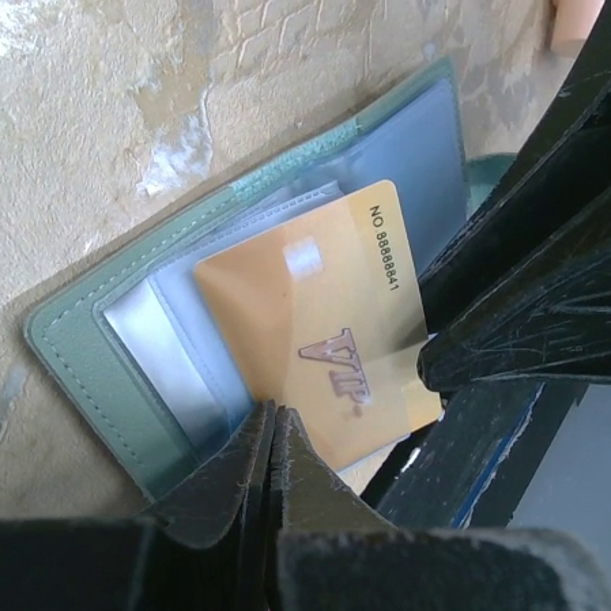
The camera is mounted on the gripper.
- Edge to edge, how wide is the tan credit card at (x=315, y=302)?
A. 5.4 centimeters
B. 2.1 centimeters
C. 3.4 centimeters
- A
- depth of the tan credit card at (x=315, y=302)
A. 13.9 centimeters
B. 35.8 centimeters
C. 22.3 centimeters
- A
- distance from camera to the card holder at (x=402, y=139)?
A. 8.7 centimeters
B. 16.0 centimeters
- B
